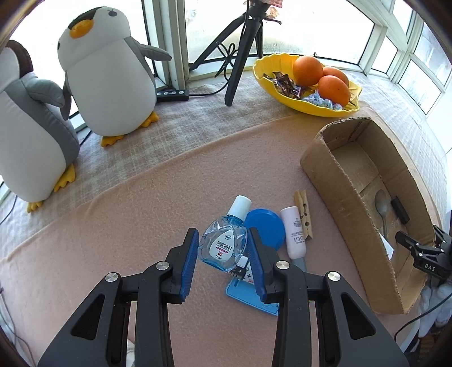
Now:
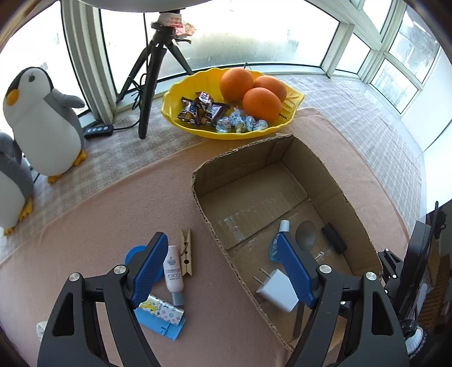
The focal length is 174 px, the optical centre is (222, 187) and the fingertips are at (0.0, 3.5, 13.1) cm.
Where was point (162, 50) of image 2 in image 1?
[257, 22]
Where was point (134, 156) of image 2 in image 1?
[225, 121]
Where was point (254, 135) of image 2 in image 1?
[341, 114]
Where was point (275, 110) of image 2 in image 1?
[347, 97]
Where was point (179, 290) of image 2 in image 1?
[304, 254]
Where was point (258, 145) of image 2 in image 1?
[352, 121]
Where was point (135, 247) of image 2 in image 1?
[251, 211]
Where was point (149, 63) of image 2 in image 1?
[244, 33]
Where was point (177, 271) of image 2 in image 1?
[302, 233]
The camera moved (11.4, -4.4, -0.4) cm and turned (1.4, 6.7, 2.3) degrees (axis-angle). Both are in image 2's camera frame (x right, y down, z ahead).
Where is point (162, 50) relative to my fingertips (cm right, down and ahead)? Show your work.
Match in image 1: (257, 22)
Lens distortion: too large to triangulate
Estimated depth ≈ 19.0 cm
Right of the camera ≈ -9.2 cm
Down from the camera ≈ -20.8 cm
Offset = (right, down, depth) - fingertips = (-9.2, -20.8, 19.0) - (0.0, 3.5, 13.1) = (-9.2, -24.3, 5.9) cm
Between the fingers? no
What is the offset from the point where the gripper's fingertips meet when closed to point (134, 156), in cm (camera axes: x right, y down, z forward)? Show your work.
Match in image 1: (225, 121)
Lens distortion: too large to triangulate
Estimated depth ≈ 25.6 cm
Right of the camera ≈ -14.4 cm
Down from the camera ≈ -5.1 cm
Offset = (right, down, depth) - fingertips = (-14.4, -5.1, 25.6) - (0.0, 3.5, 13.1) = (-14.4, -8.6, 12.5) cm
Between the fingers? no
